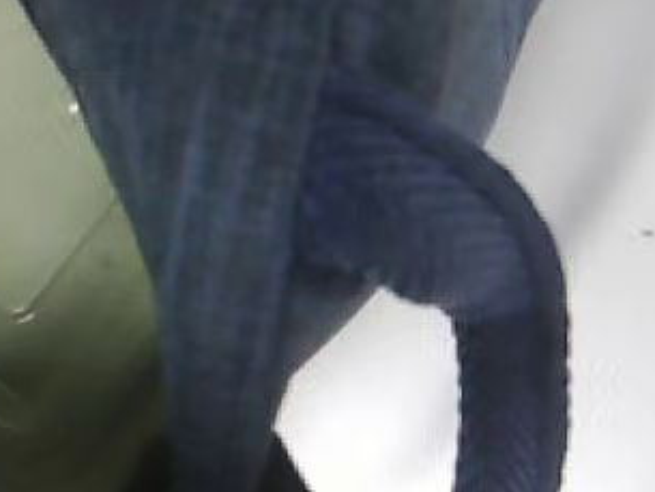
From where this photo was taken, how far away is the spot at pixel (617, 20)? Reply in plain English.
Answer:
Around 0.293 meters.
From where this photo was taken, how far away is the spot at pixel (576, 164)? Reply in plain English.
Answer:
Around 0.293 meters.
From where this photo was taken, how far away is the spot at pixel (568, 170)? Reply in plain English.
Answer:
Around 0.293 meters.
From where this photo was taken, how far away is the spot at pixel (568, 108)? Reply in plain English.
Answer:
Around 0.293 meters.
